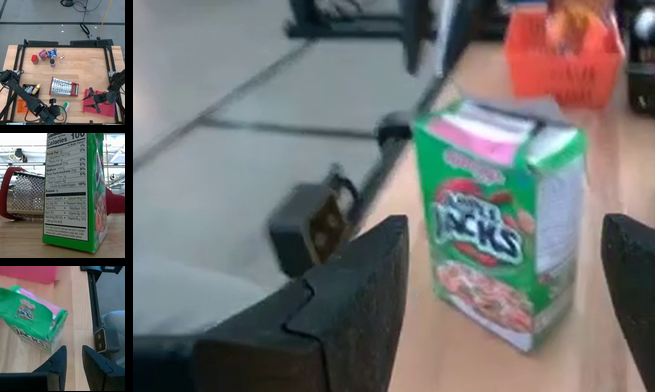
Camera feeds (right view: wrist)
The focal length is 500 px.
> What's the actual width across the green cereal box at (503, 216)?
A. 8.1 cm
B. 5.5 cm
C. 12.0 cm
A
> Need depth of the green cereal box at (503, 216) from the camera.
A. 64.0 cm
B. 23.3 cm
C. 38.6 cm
B
